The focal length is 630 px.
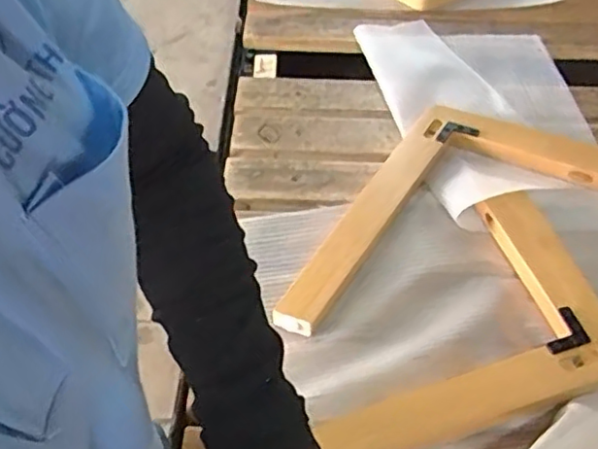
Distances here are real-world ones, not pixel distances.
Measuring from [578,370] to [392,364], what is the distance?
0.190 meters

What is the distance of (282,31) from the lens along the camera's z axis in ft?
3.973

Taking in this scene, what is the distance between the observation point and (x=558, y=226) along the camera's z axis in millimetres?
824

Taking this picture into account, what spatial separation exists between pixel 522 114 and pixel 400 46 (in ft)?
0.850

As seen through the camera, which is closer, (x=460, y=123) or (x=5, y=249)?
(x=5, y=249)

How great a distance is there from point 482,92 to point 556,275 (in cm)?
43.9

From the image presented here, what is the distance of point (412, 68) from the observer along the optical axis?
3.597 ft

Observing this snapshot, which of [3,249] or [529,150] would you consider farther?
[529,150]

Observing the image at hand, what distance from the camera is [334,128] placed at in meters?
0.979

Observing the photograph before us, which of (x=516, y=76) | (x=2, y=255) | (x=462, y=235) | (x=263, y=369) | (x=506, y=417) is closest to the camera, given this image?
(x=2, y=255)

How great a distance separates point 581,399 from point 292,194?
1.450 feet

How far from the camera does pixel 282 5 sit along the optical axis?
4.138 feet

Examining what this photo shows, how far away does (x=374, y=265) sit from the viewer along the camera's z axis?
78.4 cm

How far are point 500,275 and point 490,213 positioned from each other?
9.0 cm

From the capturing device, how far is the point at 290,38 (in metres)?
1.194

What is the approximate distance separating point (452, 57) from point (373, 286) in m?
0.546

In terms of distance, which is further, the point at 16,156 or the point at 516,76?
the point at 516,76

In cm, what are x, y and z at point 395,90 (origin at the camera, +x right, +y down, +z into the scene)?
(15.8, -21.8, 103.6)

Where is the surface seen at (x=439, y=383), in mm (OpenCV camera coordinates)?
(146, 165, 659)

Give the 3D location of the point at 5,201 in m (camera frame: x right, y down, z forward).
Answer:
(-0.091, -0.007, 0.197)

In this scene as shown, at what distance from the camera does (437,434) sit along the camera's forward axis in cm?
62.6

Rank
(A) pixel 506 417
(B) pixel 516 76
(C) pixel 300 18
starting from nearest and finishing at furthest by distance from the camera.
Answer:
1. (A) pixel 506 417
2. (B) pixel 516 76
3. (C) pixel 300 18

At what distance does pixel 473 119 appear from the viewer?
3.078 ft
